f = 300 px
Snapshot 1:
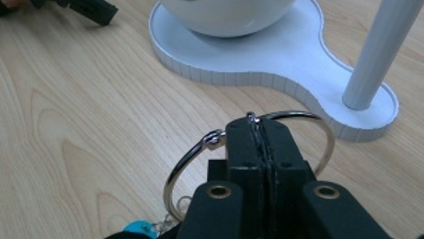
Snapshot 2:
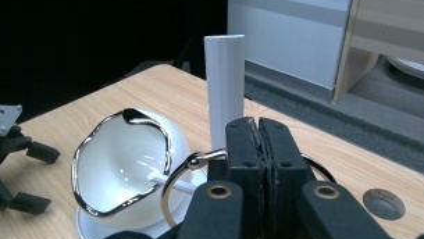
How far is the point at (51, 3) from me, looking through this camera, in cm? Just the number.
106.4
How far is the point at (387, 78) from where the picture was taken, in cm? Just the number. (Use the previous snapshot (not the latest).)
24.5
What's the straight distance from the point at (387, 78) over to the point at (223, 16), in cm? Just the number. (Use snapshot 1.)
14.6
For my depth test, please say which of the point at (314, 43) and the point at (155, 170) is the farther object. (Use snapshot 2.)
point at (314, 43)
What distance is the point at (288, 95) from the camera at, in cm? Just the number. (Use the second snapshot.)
169.3
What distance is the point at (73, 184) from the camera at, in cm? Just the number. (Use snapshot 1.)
20.6
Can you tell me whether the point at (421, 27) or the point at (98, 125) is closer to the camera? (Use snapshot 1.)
point at (98, 125)
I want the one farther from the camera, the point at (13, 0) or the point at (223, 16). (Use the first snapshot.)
point at (13, 0)
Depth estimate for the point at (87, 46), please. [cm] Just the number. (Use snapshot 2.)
122.4
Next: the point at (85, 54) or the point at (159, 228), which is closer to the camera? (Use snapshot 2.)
point at (159, 228)
